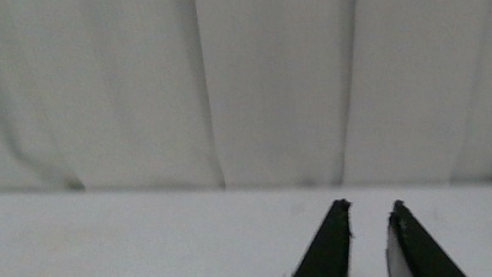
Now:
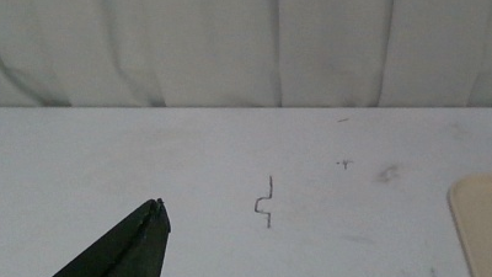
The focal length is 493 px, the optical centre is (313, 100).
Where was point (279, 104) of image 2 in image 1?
[222, 183]
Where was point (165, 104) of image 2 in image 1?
[84, 186]
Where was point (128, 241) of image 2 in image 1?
on the gripper
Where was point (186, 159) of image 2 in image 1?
[94, 275]
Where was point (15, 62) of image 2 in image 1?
out of view
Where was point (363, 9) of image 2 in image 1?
[313, 83]
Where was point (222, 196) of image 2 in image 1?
out of view
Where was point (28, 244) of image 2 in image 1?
out of view
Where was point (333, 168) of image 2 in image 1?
out of view
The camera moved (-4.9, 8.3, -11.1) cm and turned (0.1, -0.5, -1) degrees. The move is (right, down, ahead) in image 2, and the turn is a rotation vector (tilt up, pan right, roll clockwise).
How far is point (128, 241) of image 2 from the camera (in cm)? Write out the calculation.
Match in image 1: it moves with the camera, so can't triangulate
Depth ≈ 8.4 cm
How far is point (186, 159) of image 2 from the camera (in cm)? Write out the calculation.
Match in image 1: (94, 275)
Lens distortion: small
Without the rotation = (94, 275) rotated by (-0.1, 0.5, 1) degrees = (96, 271)
Disparity in y = 271 - 159 = 112 px
Pixels from centre = 271 - 100 = 171 px
Depth = (focal length × move down - pixels from centre × move ahead) / disparity = (493 × 8.3 - 171 × (-11.1)) / 112 = (4091.9 - (-1898.1)) / 112 = 5990 / 112 = 53.5 cm
